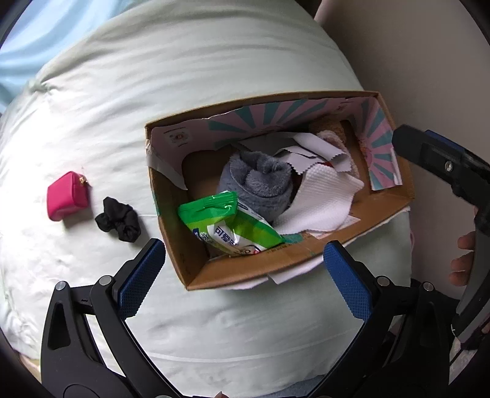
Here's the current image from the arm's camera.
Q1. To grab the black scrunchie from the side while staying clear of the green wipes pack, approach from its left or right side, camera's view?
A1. left

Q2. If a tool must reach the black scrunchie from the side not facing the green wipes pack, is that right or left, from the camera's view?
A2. left

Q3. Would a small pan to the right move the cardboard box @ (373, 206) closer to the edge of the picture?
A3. no

